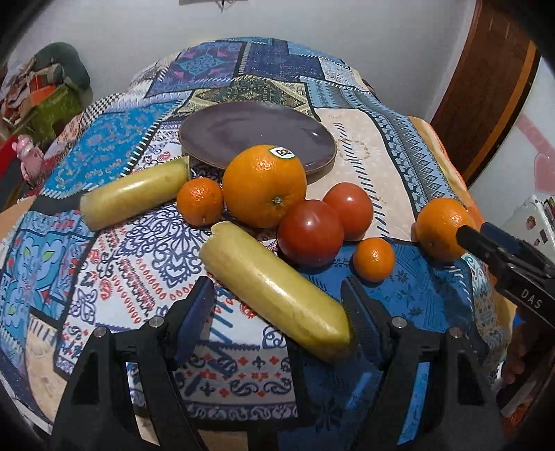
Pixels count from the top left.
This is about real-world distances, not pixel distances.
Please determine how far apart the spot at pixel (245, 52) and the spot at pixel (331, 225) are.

about 0.545 m

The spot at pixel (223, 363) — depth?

about 0.096 m

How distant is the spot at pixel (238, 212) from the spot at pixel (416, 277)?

about 0.166 m

